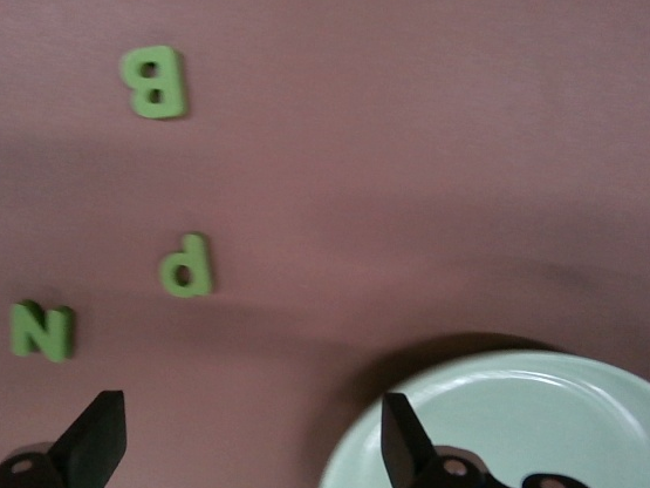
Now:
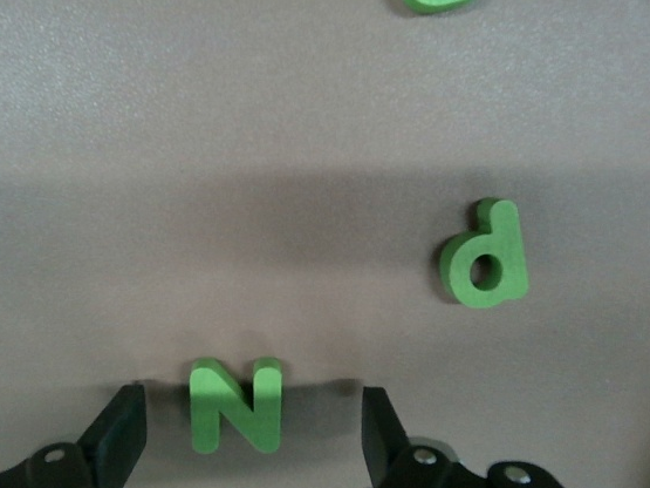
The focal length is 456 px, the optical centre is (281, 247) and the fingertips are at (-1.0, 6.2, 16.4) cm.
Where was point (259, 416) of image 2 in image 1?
[52, 339]
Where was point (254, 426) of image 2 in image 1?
[49, 345]
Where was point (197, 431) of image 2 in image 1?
[16, 342]
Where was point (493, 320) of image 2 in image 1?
[188, 305]
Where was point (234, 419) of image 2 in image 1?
[38, 339]
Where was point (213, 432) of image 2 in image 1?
[25, 344]
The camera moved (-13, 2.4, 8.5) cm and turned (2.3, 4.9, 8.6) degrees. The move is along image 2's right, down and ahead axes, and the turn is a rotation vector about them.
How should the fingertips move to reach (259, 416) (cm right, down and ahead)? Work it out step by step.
Same point in image 1: (52, 339)
Lens distortion: small
Without the rotation = (52, 339) rotated by (-2.3, -4.9, -8.6) degrees = (17, 401)
Shift in x = 17 − 259 = -242 px
Pixels from centre = 17 − 281 = -264 px
Depth = (focal length × move right − pixels from centre × move ahead) / shift = (456 × (-13) − (-264) × 8.5) / (-242) = (-5928 − (-2244)) / (-242) = -3684 / (-242) = 15.2 cm
Right of the camera = (x − centre x) × depth / focal length = (259 − 281) × 15.2 / 456 = -0.7 cm
Down from the camera = (y − centre y) × depth / focal length = (416 − 247) × 15.2 / 456 = 5.6 cm
Offset = (right, down, depth) − fingertips = (-0.7, 5.6, 15.2) − (-1.0, 6.2, 16.4) = (0.3, -0.6, -1.2) cm
Is that point where the fingertips would close? yes
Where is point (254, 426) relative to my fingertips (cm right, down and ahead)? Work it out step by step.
Same point in image 1: (49, 345)
Lens distortion: small
Without the rotation = (49, 345) rotated by (-2.3, -4.9, -8.6) degrees = (15, 408)
Shift in x = 15 − 254 = -239 px
Pixels from centre = 15 − 281 = -266 px
Depth = (focal length × move right − pixels from centre × move ahead) / shift = (456 × (-13) − (-266) × 8.5) / (-239) = (-5928 − (-2261)) / (-239) = -3667 / (-239) = 15.3 cm
Right of the camera = (x − centre x) × depth / focal length = (254 − 281) × 15.3 / 456 = -0.9 cm
Down from the camera = (y − centre y) × depth / focal length = (426 − 247) × 15.3 / 456 = 6.0 cm
Offset = (right, down, depth) − fingertips = (-0.9, 6.0, 15.3) − (-1.0, 6.2, 16.4) = (0.1, -0.2, -1.1) cm
Is that point where the fingertips would close? yes
